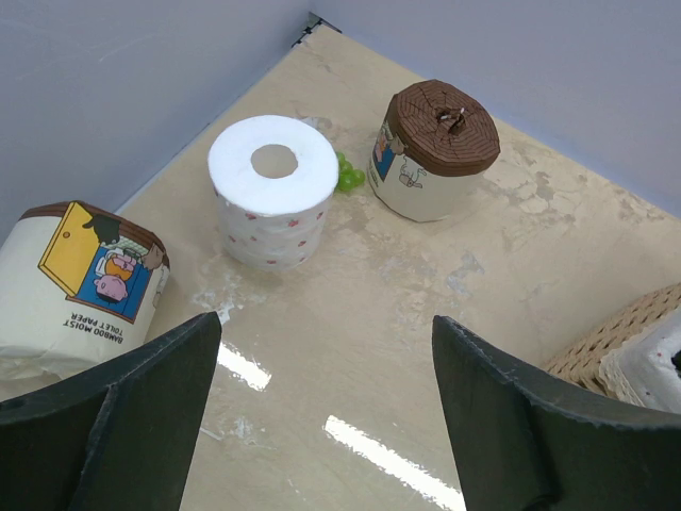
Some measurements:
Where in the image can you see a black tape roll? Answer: I don't see any black tape roll in this image.
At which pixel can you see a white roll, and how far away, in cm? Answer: (271, 186), 34.1 cm
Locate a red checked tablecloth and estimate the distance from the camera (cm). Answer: I can't answer that: there isn't a red checked tablecloth in the photo.
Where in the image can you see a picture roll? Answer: (80, 277)
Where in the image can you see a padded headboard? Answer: I don't see any padded headboard in this image.
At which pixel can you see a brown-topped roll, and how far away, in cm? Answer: (431, 149), 39.7 cm
